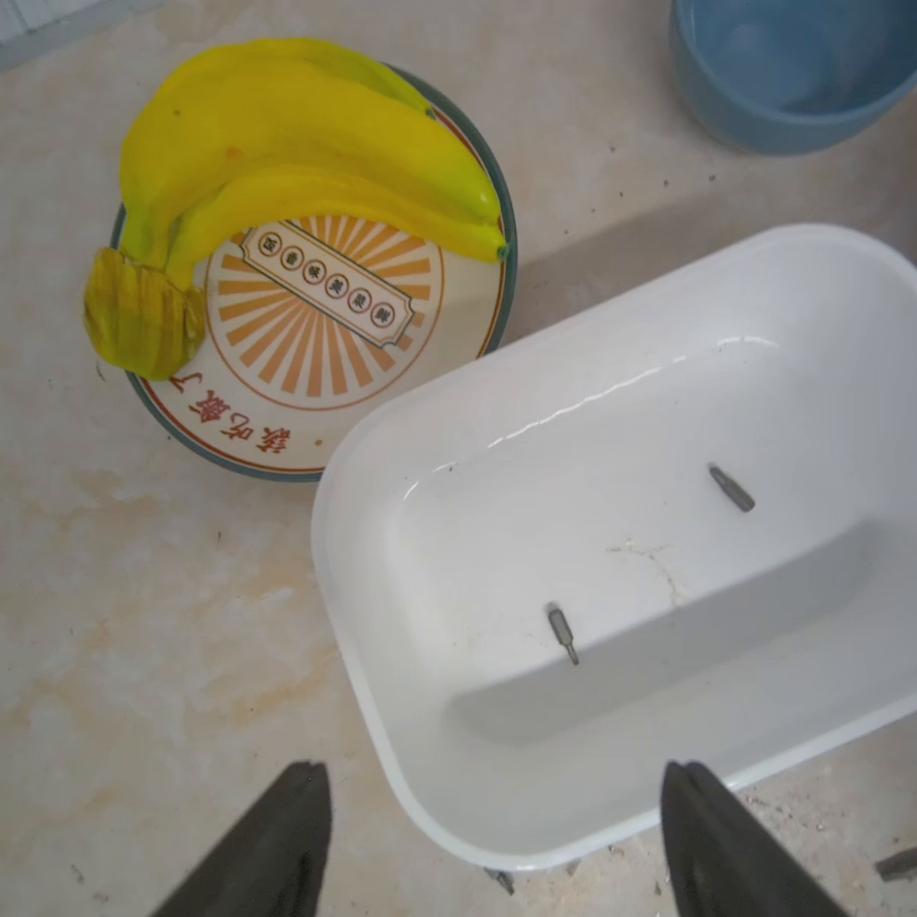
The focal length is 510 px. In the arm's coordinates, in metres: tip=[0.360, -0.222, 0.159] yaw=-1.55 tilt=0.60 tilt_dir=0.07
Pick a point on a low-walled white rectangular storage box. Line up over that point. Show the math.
Low-walled white rectangular storage box: pixel (842, 334)
Going straight down, the gripper lands at: (486, 638)
Offset right in the picture: about 0.138 m
Offset up in the picture: about 0.113 m
Picture right, in the arm's axes = (cos(yaw), sin(yaw)) = (cos(-1.55), sin(-1.55)) = (0.021, -1.000)
Picture up, in the arm's axes = (-sin(yaw), cos(yaw)) = (1.000, 0.021)
Move = offset right * picture right + offset up * picture up = 0.138 * (0.021, -1.000) + 0.113 * (1.000, 0.021) = (0.116, -0.136) m
Goal = tip + move = (0.360, -0.222) + (0.116, -0.136) = (0.476, -0.358) m
Length of the move = sqrt(0.116^2 + (-0.136)^2) = 0.179 m
Lined up already (within 0.02 m)? 0.179 >= 0.02, so no
